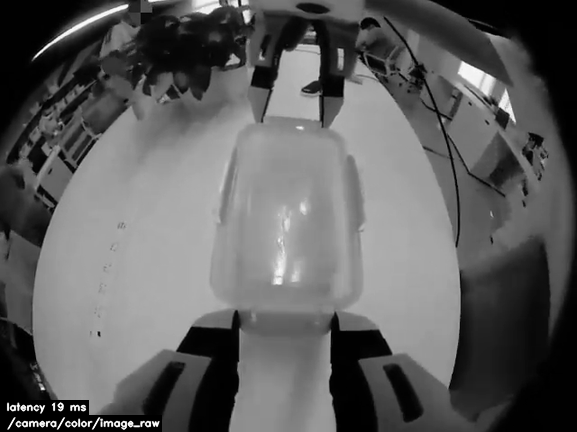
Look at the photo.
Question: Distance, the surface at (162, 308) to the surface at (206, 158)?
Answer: 0.264m

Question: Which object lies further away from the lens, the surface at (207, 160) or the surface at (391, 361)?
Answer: the surface at (207, 160)

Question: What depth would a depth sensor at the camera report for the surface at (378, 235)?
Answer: 0.241m

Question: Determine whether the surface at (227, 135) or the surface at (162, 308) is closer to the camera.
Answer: the surface at (162, 308)

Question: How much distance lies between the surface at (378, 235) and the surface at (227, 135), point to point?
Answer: 0.335m

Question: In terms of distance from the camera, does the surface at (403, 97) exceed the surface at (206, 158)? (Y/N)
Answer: Y

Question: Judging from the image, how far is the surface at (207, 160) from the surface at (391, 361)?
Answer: 0.364m

